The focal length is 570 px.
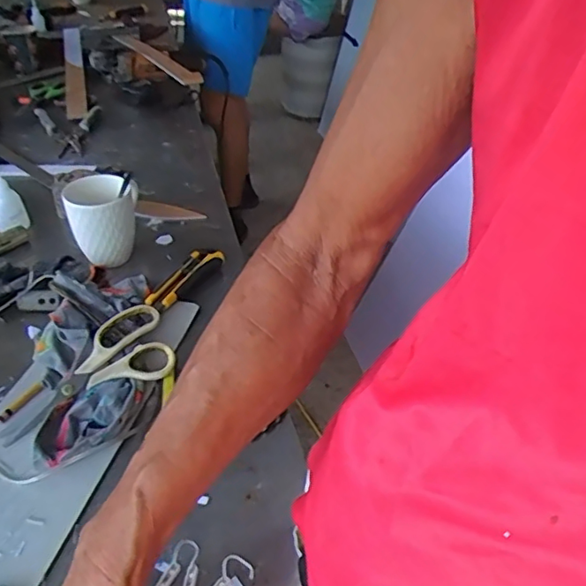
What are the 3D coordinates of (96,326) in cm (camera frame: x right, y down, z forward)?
(-21.4, 3.7, 61.6)

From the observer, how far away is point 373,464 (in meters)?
0.277

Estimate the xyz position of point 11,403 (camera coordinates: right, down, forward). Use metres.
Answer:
(-0.278, 0.109, 0.558)

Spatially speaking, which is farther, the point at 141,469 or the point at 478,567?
the point at 141,469

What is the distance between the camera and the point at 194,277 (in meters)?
0.725

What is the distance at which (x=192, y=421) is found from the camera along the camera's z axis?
1.132 ft

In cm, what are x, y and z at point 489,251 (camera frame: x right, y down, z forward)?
(7.4, -1.6, 21.5)

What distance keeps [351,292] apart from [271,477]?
21.8 centimetres

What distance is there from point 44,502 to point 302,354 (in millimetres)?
281

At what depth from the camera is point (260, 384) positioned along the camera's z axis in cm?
36.1

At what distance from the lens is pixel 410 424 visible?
10.74 inches

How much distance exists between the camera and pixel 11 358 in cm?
61.7

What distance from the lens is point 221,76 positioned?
1510 mm

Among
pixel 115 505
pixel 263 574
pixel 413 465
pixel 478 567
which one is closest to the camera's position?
pixel 478 567

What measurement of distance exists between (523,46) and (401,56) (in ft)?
0.236

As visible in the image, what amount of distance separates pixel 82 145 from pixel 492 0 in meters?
0.941

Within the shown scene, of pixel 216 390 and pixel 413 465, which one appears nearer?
pixel 413 465

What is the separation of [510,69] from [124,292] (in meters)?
0.548

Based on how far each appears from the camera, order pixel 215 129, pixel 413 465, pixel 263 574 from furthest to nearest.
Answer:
pixel 215 129 → pixel 263 574 → pixel 413 465

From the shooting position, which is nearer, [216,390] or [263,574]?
[216,390]

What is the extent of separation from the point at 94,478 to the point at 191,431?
0.210 metres

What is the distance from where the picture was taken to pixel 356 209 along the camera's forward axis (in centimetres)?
33.2

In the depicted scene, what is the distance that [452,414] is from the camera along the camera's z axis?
0.256m
